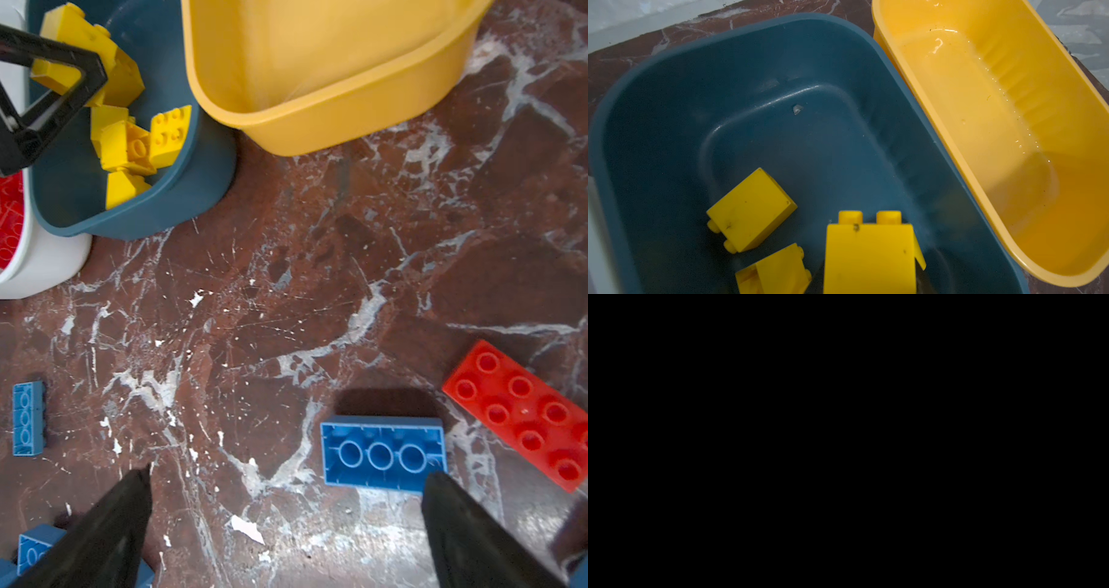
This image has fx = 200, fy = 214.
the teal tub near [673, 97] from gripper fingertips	0.15 meters
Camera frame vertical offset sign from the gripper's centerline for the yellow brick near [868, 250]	Up
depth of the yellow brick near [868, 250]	0.07 meters
